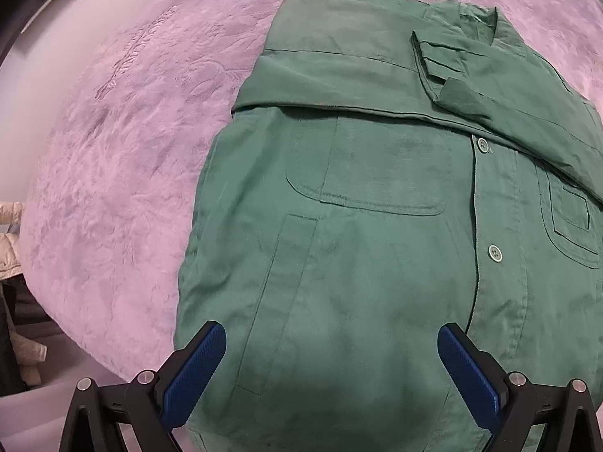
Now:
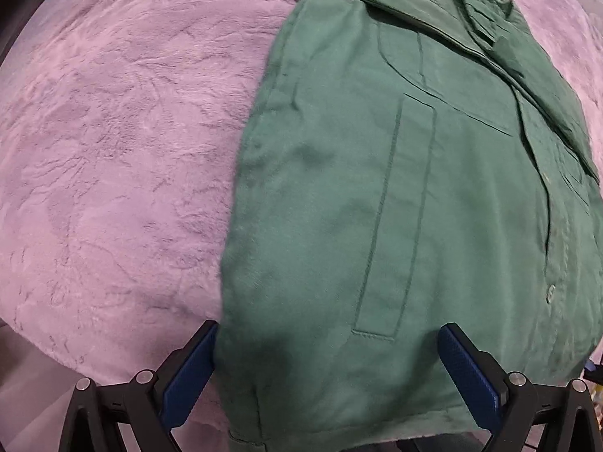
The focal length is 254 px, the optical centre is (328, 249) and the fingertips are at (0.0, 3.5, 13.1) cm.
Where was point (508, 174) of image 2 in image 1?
[405, 270]
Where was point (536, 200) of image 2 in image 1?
[449, 291]
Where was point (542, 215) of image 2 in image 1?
[458, 307]
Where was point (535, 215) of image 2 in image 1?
[445, 308]
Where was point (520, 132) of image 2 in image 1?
[469, 197]
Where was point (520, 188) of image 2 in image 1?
[422, 284]
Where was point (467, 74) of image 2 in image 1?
[393, 149]
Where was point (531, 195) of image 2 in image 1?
[442, 287]
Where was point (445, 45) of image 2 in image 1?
[370, 120]
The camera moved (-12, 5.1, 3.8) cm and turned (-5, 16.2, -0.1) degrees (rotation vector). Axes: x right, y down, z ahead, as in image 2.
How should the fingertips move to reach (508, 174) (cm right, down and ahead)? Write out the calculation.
Same point in image 1: (405, 270)
Lens distortion: too large to triangulate
Depth by eye: about 13.8 cm
Right of the camera: about 12.4 cm
Down from the camera: about -5.2 cm
From the fingertips = (right, down, depth) - fingertips = (12.4, -5.2, 13.8) - (0.0, 3.5, 13.1) = (12.4, -8.7, 0.7) cm
Between the fingers? no
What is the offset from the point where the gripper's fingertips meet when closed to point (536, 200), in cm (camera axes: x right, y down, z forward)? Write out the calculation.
Same point in image 1: (449, 291)
Lens distortion: too large to triangulate
Depth by eye: about 14.3 cm
Right of the camera: about 15.8 cm
Down from the camera: about -3.7 cm
From the fingertips = (right, down, depth) - fingertips = (15.8, -3.7, 14.3) - (0.0, 3.5, 13.1) = (15.8, -7.2, 1.2) cm
Between the fingers? no
